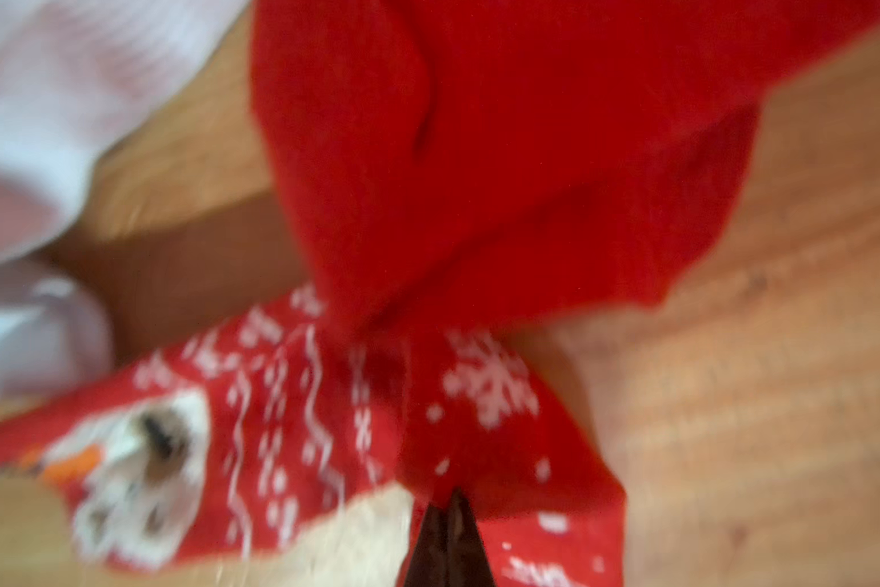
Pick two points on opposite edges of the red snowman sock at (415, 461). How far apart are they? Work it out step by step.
True size ≈ 16.9 cm
Edge pixels: (53, 399), (625, 498)
Apparent size = √((625 − 53)² + (498 − 399)²) = 581 px
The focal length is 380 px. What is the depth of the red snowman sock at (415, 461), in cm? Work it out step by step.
Depth = focal length × true size / apparent size = 380 × 16.9 / 581 = 11.1 cm
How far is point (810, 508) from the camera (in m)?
0.113
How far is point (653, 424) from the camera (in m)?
0.112
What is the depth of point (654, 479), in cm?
11.5
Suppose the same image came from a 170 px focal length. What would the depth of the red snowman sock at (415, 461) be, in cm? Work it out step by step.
Depth = focal length × true size / apparent size = 170 × 16.9 / 581 = 4.9 cm
